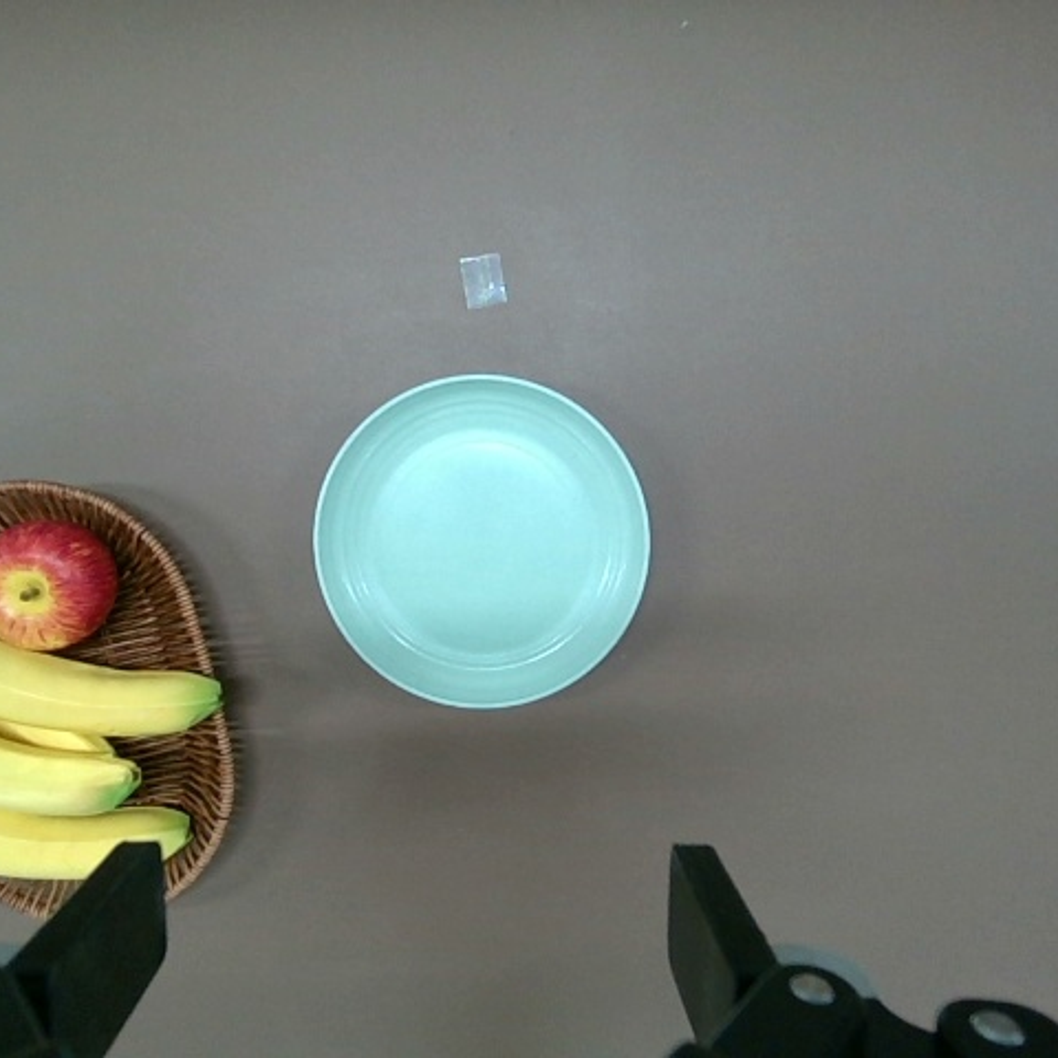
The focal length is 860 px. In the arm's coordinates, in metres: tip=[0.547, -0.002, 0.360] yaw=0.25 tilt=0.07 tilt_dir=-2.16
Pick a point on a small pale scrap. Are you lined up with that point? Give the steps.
Small pale scrap: at (483, 287)
Spot straight below the gripper: (488, 560)
Offset right in the picture ≈ -0.001 m
Offset up in the picture ≈ 0.162 m
Picture right, in the arm's axes = (cos(yaw), sin(yaw)) = (cos(0.25), sin(0.25)) = (0.969, 0.247)
Picture up, in the arm's axes = (-sin(yaw), cos(yaw)) = (-0.247, 0.969)
Move = offset right * picture right + offset up * picture up = -0.001 * (0.969, 0.247) + 0.162 * (-0.247, 0.969) = (-0.041, 0.157) m
Goal = tip + move = (0.547, -0.002) + (-0.041, 0.157) = (0.506, 0.155) m
Length of the move = sqrt((-0.041)^2 + 0.157^2) = 0.162 m
Lined up (within 0.02 m)? 0.162 >= 0.02, so no
